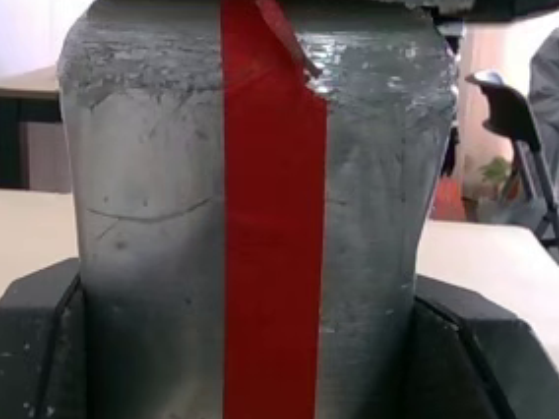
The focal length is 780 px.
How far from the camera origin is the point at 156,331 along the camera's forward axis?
0.261ft

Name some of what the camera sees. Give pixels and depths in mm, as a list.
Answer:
- jar [241,357]: 78 mm

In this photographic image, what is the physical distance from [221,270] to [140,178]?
0.012m

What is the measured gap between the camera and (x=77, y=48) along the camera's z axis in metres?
0.078

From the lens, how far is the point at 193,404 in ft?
0.262

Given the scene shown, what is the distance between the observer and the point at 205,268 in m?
0.076

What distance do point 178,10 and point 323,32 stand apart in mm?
14

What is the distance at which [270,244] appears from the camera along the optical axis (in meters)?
0.076

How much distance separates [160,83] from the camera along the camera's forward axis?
0.074 meters

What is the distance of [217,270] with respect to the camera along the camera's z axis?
0.076 m

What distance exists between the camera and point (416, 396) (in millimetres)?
86

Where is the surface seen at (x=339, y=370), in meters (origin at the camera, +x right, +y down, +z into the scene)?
(0.006, 0.017, 0.081)

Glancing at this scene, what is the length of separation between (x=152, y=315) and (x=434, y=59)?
0.038 metres

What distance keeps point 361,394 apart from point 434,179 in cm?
2.4

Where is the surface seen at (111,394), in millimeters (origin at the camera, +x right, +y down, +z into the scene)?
(-19, 21, 85)
